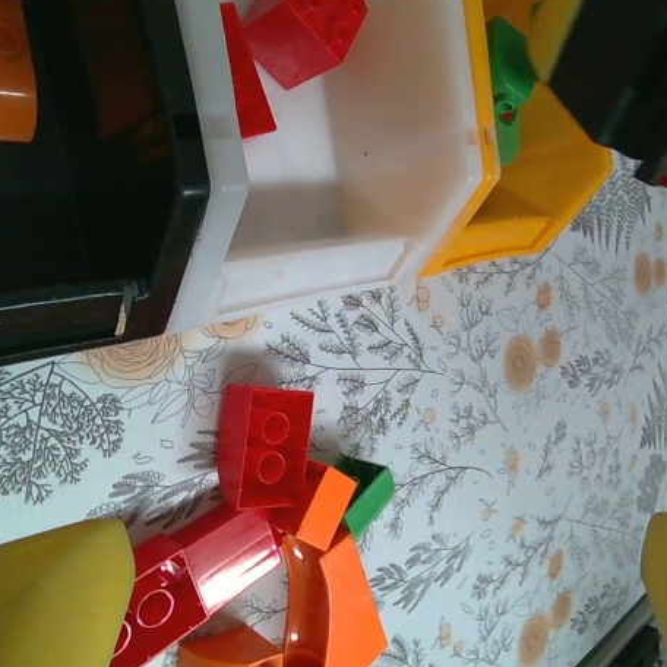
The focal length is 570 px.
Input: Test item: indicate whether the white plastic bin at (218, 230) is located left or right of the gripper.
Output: left
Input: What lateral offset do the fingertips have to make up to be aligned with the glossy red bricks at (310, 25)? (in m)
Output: left: 0.028 m
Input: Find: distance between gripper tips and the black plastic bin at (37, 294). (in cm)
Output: 12.1 cm
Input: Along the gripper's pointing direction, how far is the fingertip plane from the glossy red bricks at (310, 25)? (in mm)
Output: 177 mm
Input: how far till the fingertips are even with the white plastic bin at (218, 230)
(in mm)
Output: 90 mm
